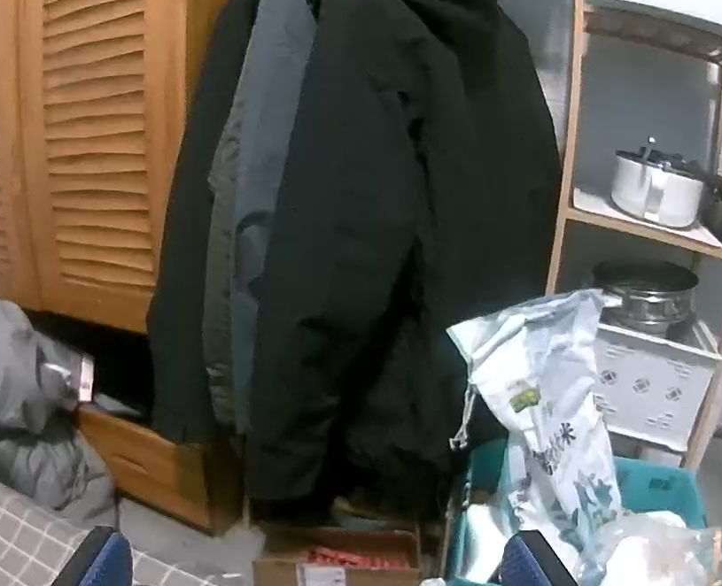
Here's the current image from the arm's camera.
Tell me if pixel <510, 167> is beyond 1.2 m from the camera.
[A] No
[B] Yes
[A] No

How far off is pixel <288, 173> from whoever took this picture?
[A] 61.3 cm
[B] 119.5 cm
[A] 61.3 cm

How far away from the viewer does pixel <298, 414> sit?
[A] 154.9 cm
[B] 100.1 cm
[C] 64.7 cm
[C] 64.7 cm

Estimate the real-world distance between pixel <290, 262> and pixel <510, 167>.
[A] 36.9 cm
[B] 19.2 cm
[A] 36.9 cm

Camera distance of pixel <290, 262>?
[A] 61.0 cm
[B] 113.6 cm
[A] 61.0 cm

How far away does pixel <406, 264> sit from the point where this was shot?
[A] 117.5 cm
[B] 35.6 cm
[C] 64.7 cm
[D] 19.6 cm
[C] 64.7 cm

